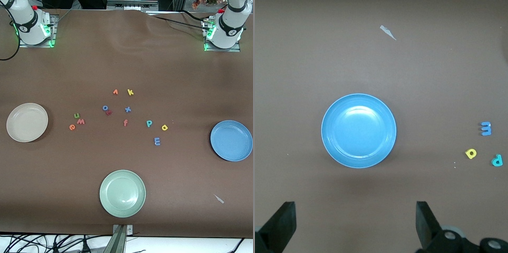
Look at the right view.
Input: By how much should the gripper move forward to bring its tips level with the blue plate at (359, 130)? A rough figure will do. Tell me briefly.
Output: Something like 39 centimeters.
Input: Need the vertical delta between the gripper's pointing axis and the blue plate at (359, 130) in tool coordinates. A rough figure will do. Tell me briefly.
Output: Offset is 2 centimeters up.
